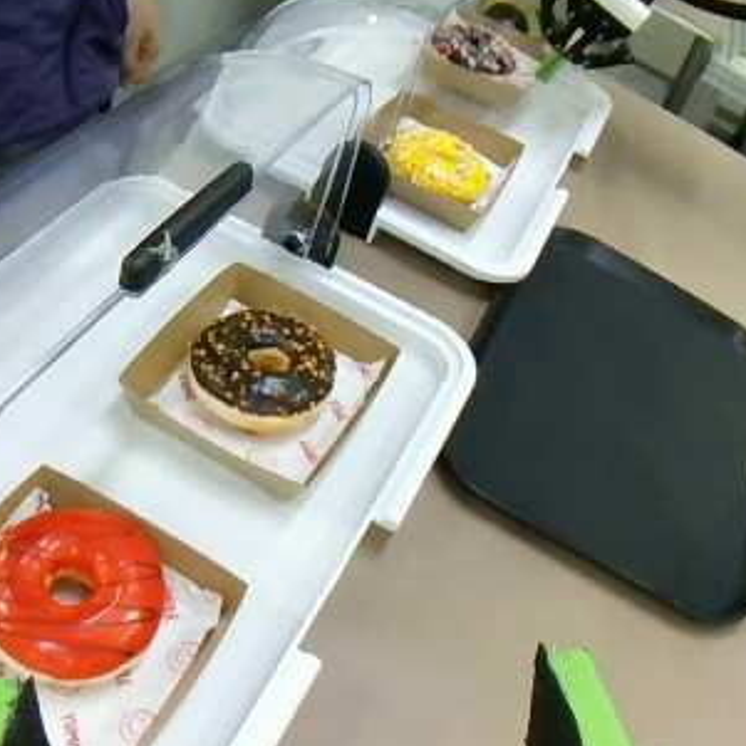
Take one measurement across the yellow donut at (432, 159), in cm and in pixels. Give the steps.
Real span ≈ 9.1 cm
Opposite edges: (391, 143), (489, 180)
Apparent span = √((489 − 391)² + (180 − 143)²) = 105 px
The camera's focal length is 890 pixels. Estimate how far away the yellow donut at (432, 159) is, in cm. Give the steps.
Distance = focal length × real span ÷ apparent span = 890 × 9.1 ÷ 105 = 77.1 cm
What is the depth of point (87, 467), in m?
0.511
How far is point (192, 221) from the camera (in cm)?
35.1
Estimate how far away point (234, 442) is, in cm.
53.5
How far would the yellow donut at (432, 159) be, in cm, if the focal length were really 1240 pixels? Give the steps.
Distance = focal length × real span ÷ apparent span = 1240 × 9.1 ÷ 105 = 107.5 cm
